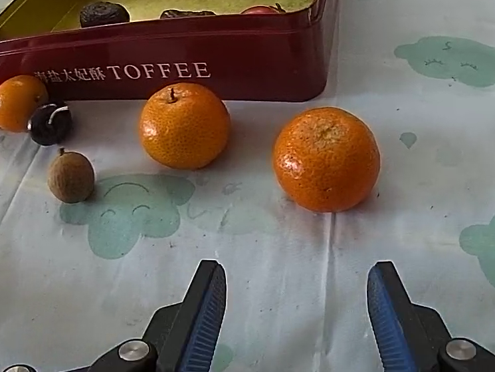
**Is the width of the orange at column 325, row 156 over 70 mm?
[A] No
[B] Yes**
A

**For horizontal centring in the photo, must the orange at column 325, row 156 travel left or right?
[A] right
[B] left**
B

